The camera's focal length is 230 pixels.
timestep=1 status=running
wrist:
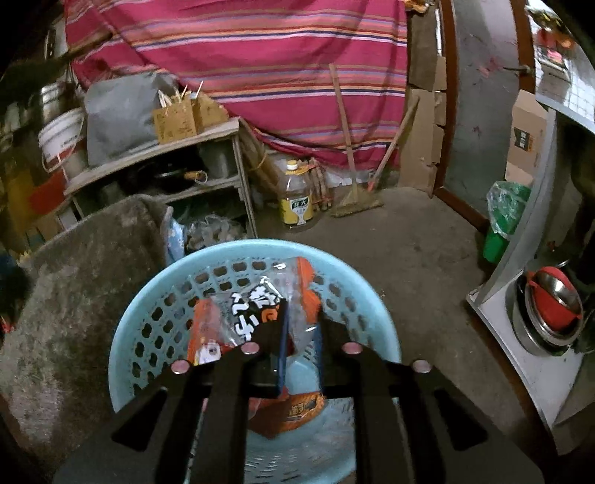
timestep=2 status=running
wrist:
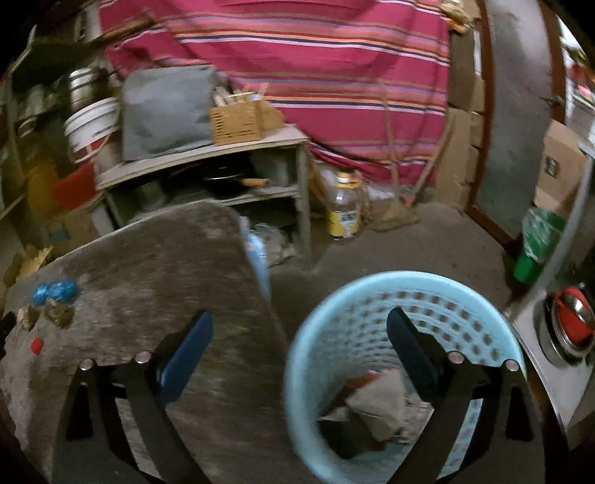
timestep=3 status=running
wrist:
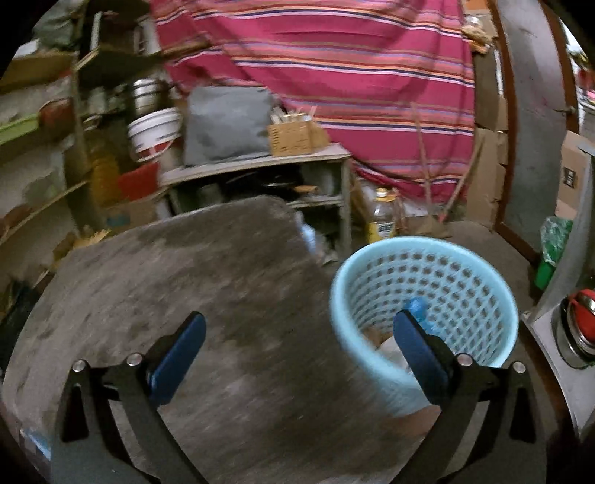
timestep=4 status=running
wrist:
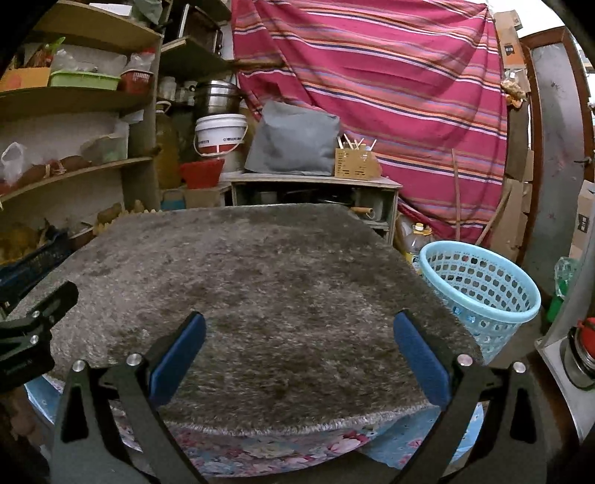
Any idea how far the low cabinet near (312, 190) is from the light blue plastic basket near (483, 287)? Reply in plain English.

Around 915 millimeters, point to point.

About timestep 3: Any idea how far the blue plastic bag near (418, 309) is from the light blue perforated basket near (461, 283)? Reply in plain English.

Roughly 87 millimeters.

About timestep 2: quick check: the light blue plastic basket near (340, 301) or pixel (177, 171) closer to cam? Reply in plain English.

Should be the light blue plastic basket near (340, 301).

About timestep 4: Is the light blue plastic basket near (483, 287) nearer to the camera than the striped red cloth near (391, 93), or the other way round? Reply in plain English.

Closer: the light blue plastic basket

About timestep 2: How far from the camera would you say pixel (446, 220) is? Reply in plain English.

Roughly 1234 millimeters.

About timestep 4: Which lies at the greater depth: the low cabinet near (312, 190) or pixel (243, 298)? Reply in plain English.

The low cabinet near (312, 190) sits farther back.

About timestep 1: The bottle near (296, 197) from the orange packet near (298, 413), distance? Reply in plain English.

roughly 872 millimeters

